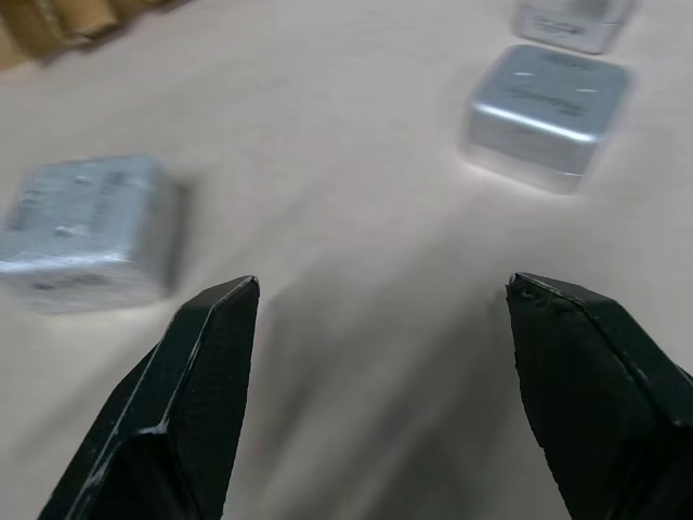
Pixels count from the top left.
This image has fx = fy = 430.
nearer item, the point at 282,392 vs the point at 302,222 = the point at 282,392
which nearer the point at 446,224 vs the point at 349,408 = the point at 349,408
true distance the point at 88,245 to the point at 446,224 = 103 mm
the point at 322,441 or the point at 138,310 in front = the point at 322,441
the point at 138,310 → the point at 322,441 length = 67 mm
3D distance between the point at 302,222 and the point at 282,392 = 57 mm
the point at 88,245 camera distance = 112 mm
